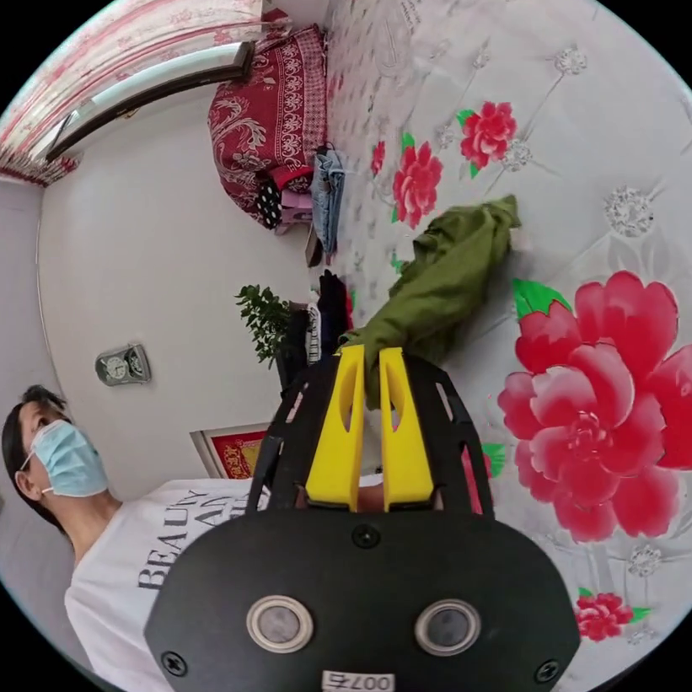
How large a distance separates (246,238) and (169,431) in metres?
2.183

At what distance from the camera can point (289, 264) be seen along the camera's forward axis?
203.9cm

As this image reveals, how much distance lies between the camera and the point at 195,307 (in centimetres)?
190.5

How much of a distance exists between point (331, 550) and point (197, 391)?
2.610 m

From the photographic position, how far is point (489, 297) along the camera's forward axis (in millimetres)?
274

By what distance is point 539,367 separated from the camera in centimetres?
20.9

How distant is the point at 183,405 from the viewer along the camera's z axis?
83.06 inches

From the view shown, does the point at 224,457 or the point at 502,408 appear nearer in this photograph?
the point at 502,408

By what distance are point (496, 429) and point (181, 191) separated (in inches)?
101.62

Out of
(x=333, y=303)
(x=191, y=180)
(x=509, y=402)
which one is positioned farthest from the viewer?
(x=191, y=180)

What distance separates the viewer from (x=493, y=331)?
27.8 cm

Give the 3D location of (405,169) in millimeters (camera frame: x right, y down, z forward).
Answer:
(127, -385, 426)

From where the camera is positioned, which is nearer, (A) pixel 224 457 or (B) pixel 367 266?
(B) pixel 367 266

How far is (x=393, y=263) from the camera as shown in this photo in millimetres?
563

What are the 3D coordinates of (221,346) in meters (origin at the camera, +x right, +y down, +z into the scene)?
(-1.186, 0.003, 2.086)

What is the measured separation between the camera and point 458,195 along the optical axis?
0.976 ft

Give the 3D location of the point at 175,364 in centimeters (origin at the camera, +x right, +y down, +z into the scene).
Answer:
(-166.3, 16.9, 197.4)

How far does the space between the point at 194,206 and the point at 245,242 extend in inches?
23.82

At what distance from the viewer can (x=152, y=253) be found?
163.1cm

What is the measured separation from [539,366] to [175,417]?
2.885 metres

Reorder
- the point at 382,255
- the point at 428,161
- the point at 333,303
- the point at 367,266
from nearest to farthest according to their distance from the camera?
the point at 428,161 < the point at 382,255 < the point at 367,266 < the point at 333,303

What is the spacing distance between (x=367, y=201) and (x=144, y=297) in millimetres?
2181

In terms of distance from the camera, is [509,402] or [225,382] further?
[225,382]
